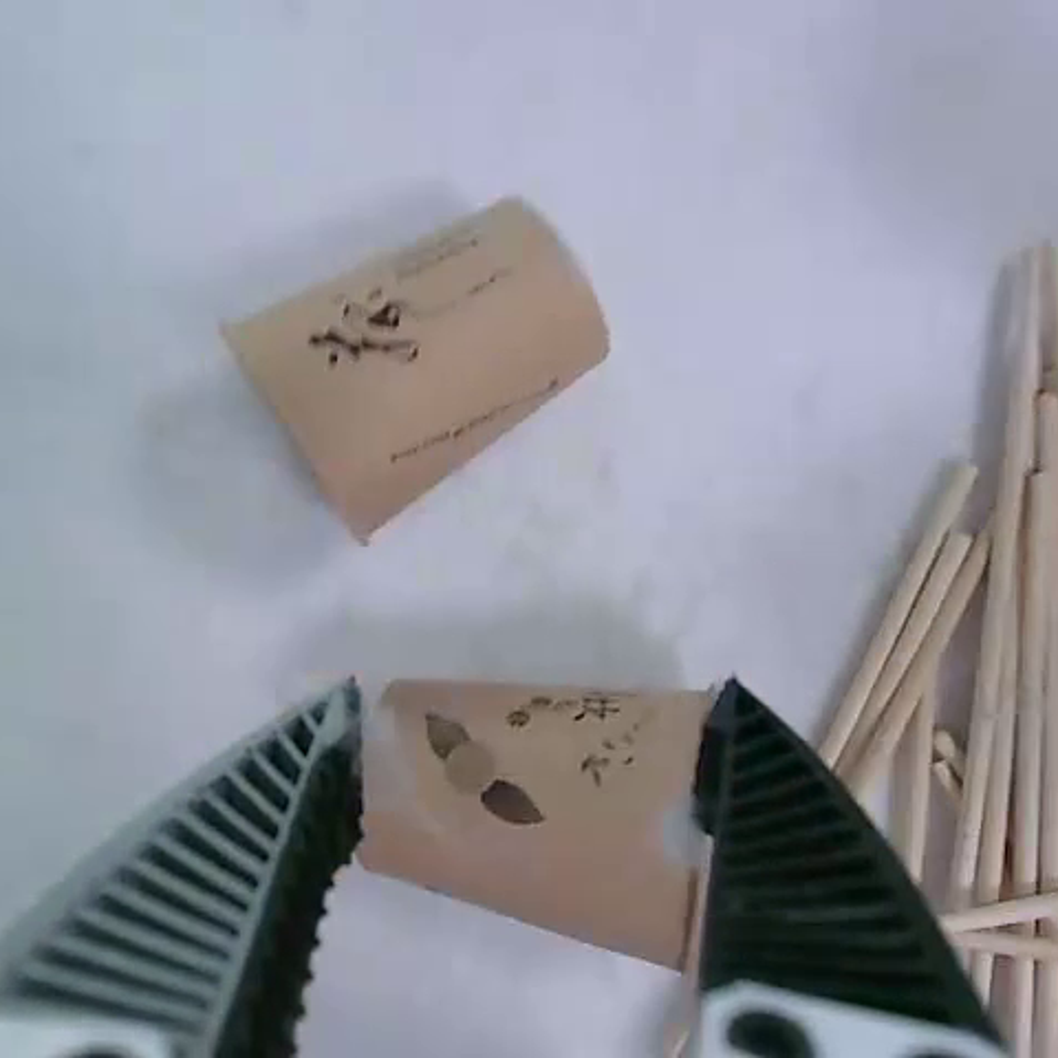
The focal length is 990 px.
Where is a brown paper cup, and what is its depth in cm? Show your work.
Location: (527, 803)
Opposite edges: (517, 918), (539, 688)
Size in the image = √((539 - 517)² + (918 - 688)²) = 231 px
Real size ≈ 5.3 cm
Distance = focal length × real size / size in the image = 990 × 5.3 / 231 = 22.7 cm
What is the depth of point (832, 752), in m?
0.27
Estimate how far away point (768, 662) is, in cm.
28.4
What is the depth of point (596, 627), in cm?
29.0
